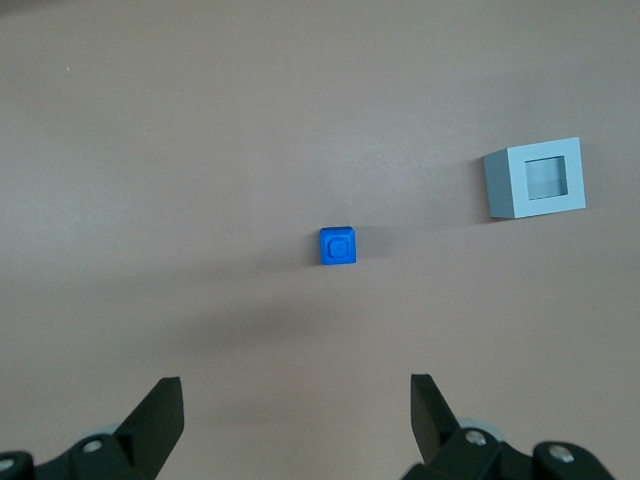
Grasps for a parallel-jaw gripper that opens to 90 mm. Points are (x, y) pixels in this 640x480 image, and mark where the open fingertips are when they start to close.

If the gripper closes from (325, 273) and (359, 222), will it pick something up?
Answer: Yes

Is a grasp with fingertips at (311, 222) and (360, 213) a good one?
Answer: No

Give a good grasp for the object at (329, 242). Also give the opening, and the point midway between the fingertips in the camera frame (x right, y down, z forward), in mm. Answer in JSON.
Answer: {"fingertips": [[313, 247], [362, 243]], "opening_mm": 68, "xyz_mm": [18, 7, 538]}

